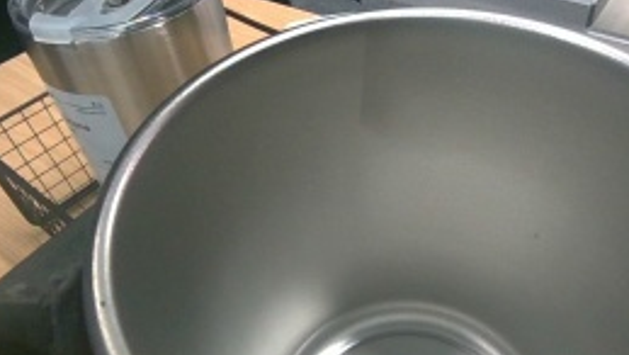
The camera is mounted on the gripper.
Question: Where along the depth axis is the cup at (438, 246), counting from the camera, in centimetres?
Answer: About 12.0 centimetres.

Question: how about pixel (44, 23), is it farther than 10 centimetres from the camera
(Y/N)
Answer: Y

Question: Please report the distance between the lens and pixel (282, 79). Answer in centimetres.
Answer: Estimated at 9.5 centimetres.

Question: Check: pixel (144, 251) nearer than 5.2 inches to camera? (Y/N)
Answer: Y

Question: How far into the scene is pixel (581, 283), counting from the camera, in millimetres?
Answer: Approximately 96 millimetres.

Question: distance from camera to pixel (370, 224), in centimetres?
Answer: Somewhere near 12.0 centimetres.

